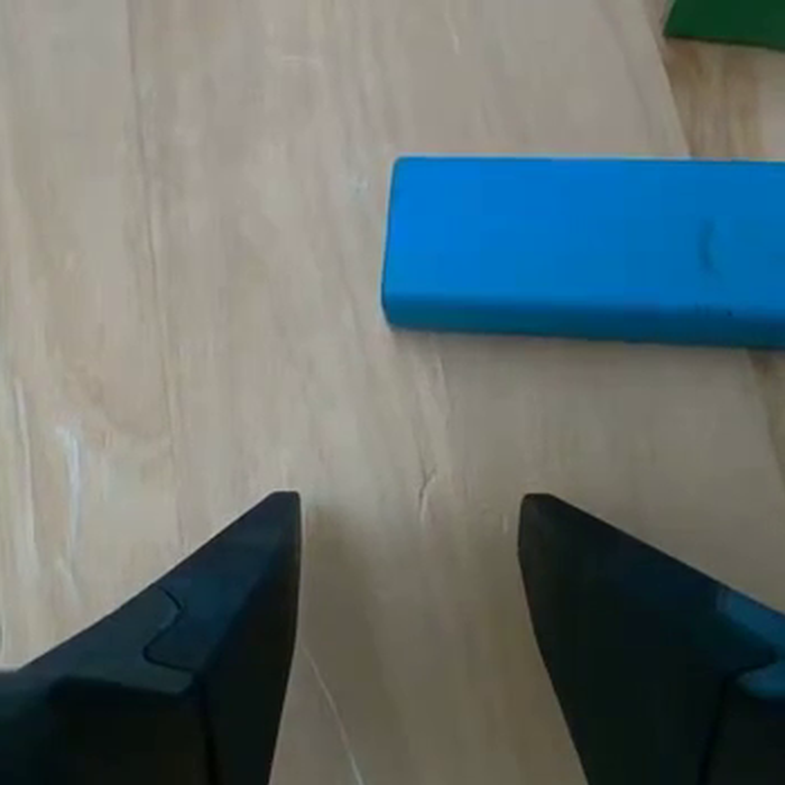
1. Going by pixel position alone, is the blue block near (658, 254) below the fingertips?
no
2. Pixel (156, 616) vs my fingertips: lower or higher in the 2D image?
lower
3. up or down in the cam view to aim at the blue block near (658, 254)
up
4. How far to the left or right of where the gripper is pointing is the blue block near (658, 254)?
35 millimetres right
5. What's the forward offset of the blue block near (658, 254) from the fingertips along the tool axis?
8 millimetres
